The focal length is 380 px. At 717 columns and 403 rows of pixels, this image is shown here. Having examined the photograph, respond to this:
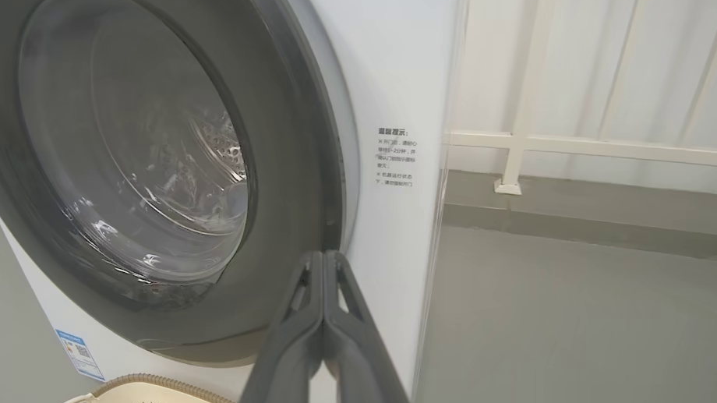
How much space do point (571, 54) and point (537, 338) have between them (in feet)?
2.131

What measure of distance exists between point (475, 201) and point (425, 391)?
52.9 centimetres

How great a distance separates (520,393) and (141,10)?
695 mm

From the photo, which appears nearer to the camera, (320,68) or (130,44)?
(320,68)

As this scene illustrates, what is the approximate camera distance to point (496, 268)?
2.878ft

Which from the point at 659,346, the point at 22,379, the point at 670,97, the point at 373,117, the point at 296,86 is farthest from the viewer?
the point at 670,97

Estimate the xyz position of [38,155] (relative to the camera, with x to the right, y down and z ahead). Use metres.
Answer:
(-0.360, -0.052, 0.380)

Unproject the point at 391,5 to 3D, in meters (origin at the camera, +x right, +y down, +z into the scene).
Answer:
(0.020, -0.124, 0.242)

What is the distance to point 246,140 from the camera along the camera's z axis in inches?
10.82

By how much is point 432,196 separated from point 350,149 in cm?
7.1

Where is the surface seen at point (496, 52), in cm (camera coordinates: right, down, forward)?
(32.9, -36.0, 95.9)

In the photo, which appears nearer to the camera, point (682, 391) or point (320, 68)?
point (320, 68)

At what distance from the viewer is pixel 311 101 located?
23.7 centimetres

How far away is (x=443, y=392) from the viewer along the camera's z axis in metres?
0.609

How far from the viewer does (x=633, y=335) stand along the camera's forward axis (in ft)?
2.361

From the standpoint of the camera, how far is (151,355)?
1.612 ft

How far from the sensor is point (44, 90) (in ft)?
1.121

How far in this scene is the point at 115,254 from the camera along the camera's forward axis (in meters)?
0.409

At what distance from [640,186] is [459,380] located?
798mm

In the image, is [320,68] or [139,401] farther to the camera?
[139,401]

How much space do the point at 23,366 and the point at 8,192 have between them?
1.448 ft

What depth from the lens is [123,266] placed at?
0.405m

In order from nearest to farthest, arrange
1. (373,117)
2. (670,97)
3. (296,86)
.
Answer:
1. (296,86)
2. (373,117)
3. (670,97)
